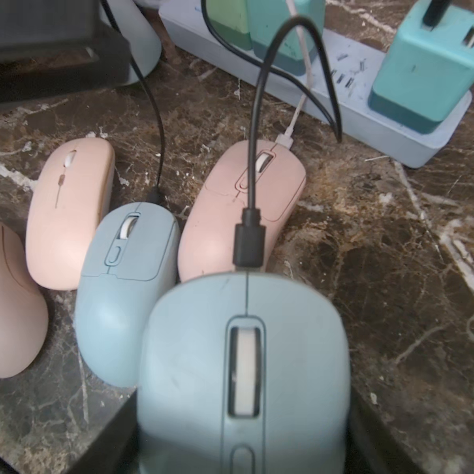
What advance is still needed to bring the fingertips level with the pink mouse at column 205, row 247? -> 7.1 centimeters
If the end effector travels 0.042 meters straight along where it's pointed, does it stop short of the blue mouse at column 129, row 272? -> yep
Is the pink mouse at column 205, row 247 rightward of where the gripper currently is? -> nope
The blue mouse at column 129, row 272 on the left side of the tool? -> yep
